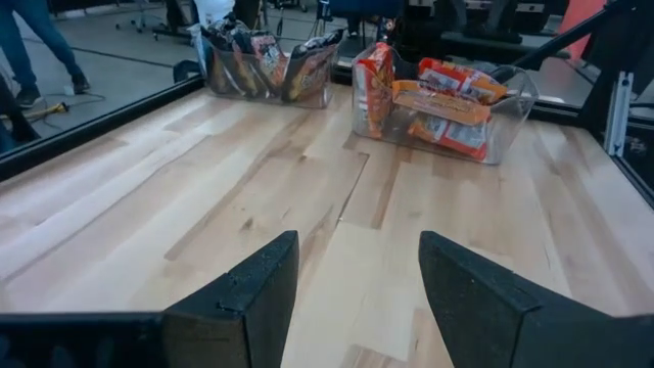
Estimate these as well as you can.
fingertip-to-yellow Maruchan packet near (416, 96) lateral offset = right 10.9 centimeters
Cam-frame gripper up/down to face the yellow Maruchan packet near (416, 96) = up
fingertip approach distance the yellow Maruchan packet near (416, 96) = 38.0 centimeters
